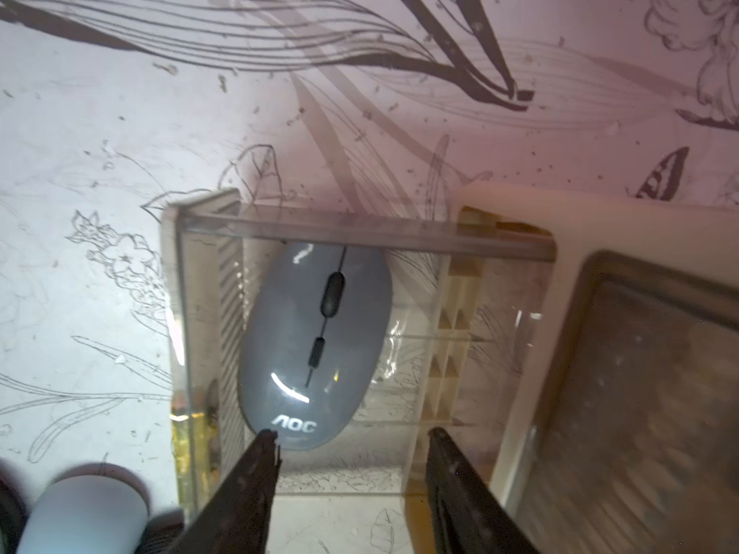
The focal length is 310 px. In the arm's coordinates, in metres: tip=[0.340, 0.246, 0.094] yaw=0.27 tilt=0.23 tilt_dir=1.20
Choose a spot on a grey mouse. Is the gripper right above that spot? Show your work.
Grey mouse: at (320, 315)
Spot straight below the gripper: (339, 362)
Offset right in the picture ~ -0.008 m
Offset up in the picture ~ 0.022 m
Picture right, in the arm's axes = (cos(yaw), sin(yaw)) = (cos(0.27), sin(0.27)) = (0.964, 0.267)
Picture up, in the arm's axes = (-sin(yaw), cos(yaw)) = (-0.267, 0.964)
Move = offset right * picture right + offset up * picture up = -0.008 * (0.964, 0.267) + 0.022 * (-0.267, 0.964) = (-0.014, 0.019) m
New position = tip + move = (0.340, 0.246) + (-0.014, 0.019) = (0.326, 0.265) m
Distance to move = sqrt((-0.014)**2 + 0.019**2) = 0.024 m
Lined up (within 0.02 m)? 0.024 >= 0.02, so no
